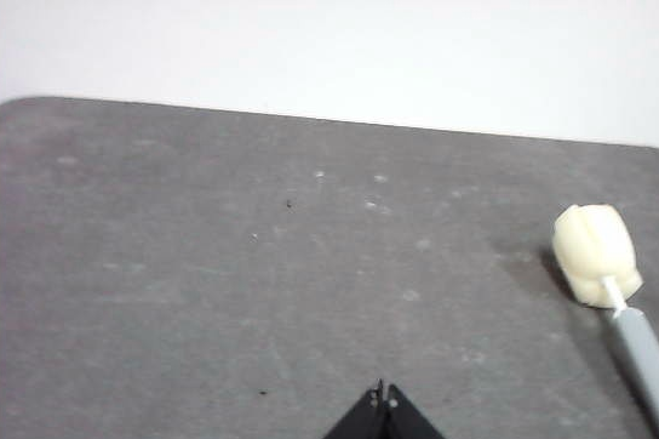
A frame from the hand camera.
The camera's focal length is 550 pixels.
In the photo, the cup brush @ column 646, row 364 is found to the right of the gripper.
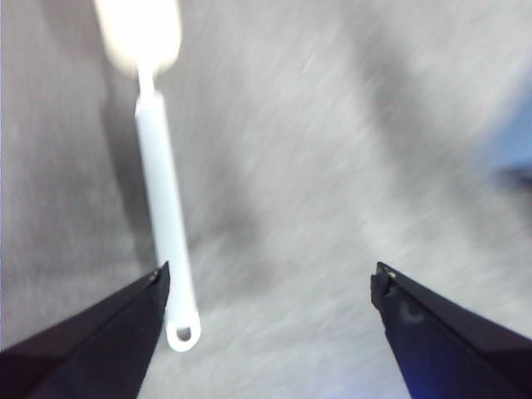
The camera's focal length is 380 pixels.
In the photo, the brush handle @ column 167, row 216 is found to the left of the gripper.
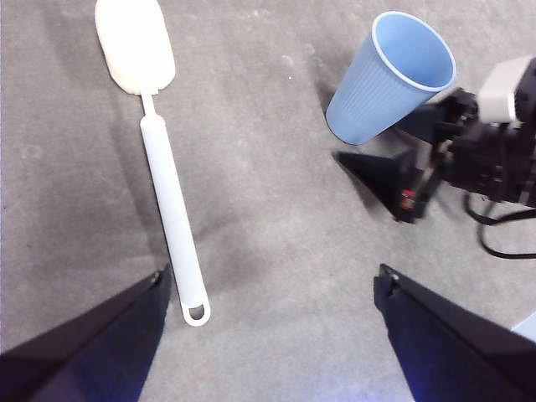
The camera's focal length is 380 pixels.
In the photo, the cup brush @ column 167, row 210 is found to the left of the gripper.
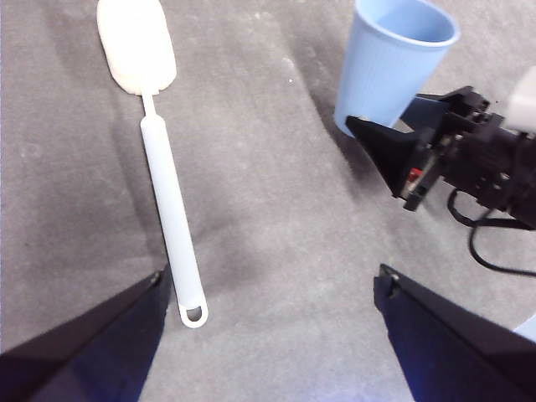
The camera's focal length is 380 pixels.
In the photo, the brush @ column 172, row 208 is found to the left of the gripper.
